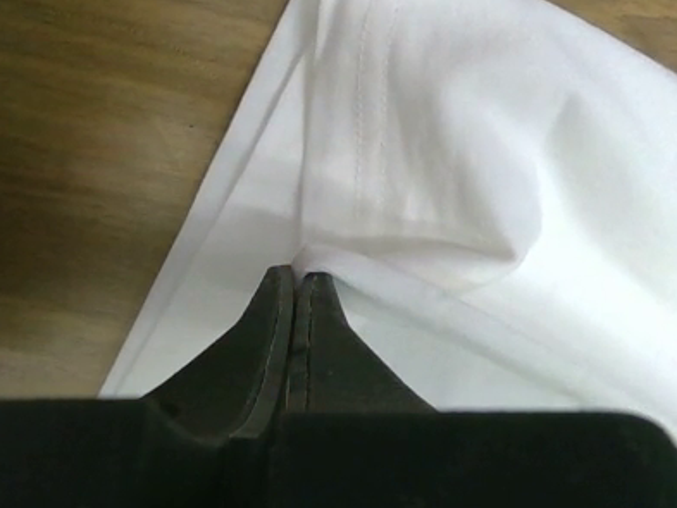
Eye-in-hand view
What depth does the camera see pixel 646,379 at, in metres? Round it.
0.19 metres
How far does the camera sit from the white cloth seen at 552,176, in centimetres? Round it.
17 centimetres
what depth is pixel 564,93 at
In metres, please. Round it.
0.17 metres
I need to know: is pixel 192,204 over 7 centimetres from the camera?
yes
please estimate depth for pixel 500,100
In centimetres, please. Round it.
17 centimetres
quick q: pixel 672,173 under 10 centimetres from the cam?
no
